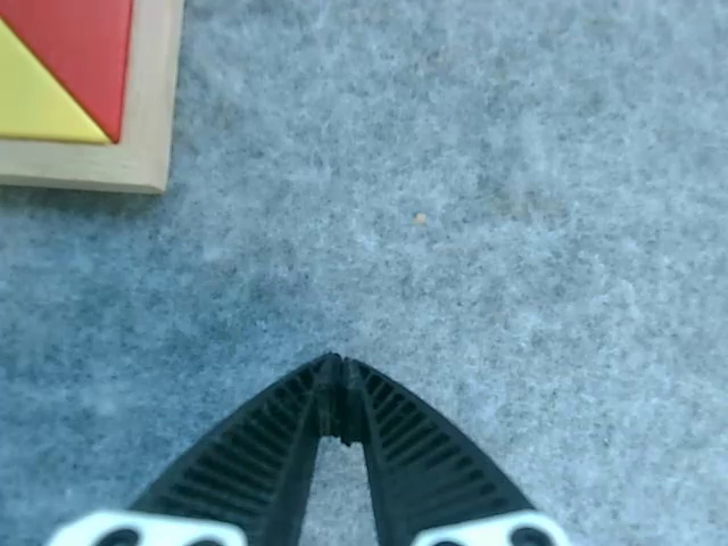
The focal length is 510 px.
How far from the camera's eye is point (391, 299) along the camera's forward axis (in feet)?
0.443

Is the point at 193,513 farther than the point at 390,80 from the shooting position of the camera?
No

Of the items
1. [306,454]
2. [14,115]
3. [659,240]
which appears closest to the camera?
[306,454]

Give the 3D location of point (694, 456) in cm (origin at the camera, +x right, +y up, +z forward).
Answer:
(8.5, -4.9, 13.8)

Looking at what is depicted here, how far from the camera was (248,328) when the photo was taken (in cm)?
13.0

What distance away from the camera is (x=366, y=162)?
0.138 metres

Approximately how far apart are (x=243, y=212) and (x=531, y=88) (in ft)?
0.286

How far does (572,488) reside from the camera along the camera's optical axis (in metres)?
0.134

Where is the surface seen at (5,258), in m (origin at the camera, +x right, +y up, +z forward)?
(-0.092, 0.004, 0.127)

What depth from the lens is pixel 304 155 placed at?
137mm

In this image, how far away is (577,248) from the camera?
141 mm

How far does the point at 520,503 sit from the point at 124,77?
0.126 m

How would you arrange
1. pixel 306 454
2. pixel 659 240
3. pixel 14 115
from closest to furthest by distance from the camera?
pixel 306 454, pixel 14 115, pixel 659 240

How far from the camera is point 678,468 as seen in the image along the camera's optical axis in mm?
137

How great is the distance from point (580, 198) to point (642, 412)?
60 millimetres

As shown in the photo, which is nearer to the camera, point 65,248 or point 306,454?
point 306,454

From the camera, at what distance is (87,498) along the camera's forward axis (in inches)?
4.81

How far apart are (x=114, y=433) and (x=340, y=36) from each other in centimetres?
11.8

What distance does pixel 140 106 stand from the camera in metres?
0.124

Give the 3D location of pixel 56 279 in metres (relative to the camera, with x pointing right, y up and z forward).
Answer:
(-0.079, -0.001, 0.127)

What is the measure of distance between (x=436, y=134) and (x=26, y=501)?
137 millimetres

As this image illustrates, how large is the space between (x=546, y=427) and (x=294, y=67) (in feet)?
0.385

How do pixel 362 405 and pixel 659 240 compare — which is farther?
pixel 659 240
